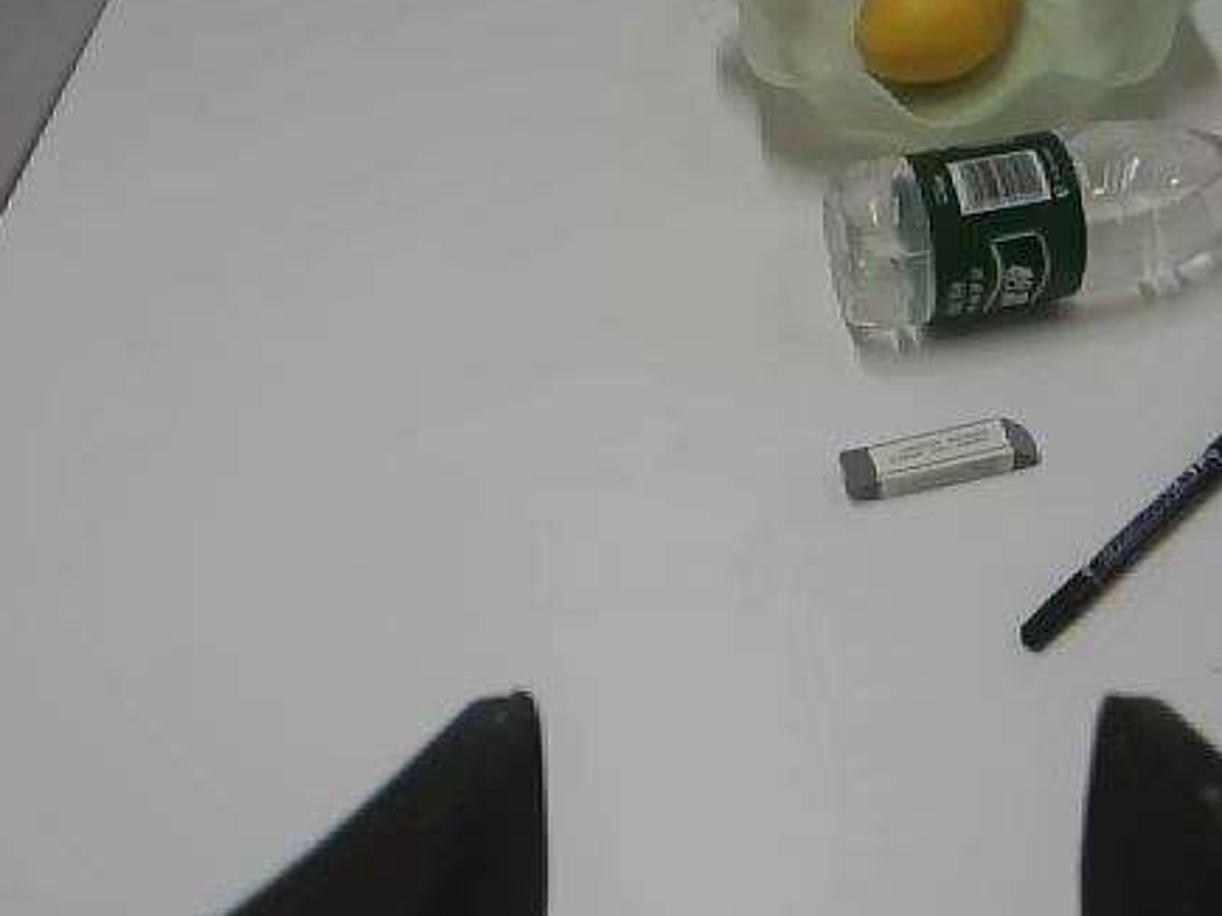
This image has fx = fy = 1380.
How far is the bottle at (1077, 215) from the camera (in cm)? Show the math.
Real span ≈ 6.1 cm
Edge pixels: (1066, 131), (1089, 301)
Span in pixels = √((1089 - 1066)² + (301 - 131)²) = 172 px
Distance = focal length × real span / span in pixels = 1380 × 6.1 / 172 = 48.9 cm
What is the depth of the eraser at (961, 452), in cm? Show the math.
Real span ≈ 6.4 cm
Edge pixels: (843, 478), (1030, 438)
Span in pixels = √((1030 - 843)² + (478 - 438)²) = 191 px
Distance = focal length × real span / span in pixels = 1380 × 6.4 / 191 = 46.2 cm
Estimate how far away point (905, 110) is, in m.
0.524
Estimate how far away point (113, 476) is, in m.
0.468
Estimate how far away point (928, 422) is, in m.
0.466
